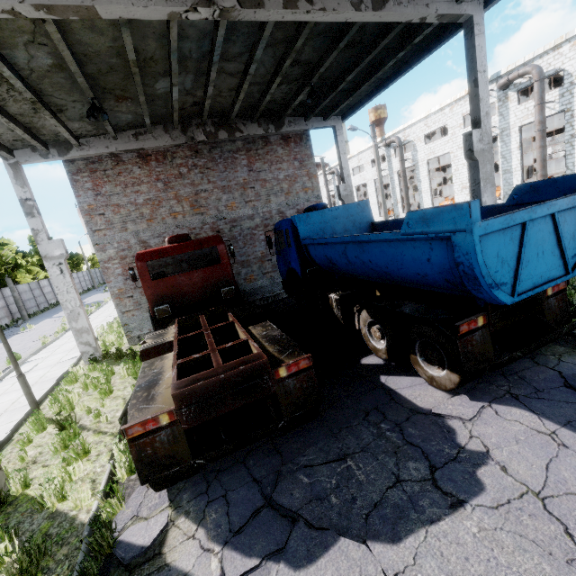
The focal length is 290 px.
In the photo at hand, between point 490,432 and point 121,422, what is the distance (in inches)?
284

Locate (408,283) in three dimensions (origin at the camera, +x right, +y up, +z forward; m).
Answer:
(2.56, 0.11, 6.12)

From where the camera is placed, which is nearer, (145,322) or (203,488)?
(203,488)

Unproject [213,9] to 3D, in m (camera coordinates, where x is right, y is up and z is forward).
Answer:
(-1.37, 5.15, 5.33)

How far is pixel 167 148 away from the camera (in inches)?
479

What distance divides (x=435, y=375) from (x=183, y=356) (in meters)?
4.98

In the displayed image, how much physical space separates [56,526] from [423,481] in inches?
209

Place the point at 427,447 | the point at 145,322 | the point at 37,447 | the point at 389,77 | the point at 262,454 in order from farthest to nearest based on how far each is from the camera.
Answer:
the point at 145,322, the point at 389,77, the point at 37,447, the point at 262,454, the point at 427,447

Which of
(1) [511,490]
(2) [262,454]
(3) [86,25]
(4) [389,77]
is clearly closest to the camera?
(1) [511,490]

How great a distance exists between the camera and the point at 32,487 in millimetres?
5188

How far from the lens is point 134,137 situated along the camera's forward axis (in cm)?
1105

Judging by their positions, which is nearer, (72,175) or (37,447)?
(37,447)

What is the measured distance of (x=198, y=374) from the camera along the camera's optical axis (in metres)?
4.29

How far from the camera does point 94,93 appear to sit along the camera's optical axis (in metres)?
8.17

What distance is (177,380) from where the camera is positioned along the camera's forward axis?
175 inches

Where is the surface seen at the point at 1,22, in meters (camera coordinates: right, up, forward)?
(-5.28, 4.88, 5.30)

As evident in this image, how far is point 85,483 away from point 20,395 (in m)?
7.28

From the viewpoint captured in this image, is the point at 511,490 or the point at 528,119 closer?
the point at 511,490

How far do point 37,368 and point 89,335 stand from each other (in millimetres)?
3473

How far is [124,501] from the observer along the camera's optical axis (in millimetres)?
4371

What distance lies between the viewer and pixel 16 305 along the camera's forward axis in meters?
29.6

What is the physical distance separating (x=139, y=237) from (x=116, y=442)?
29.5 feet

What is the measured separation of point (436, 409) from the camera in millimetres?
4781
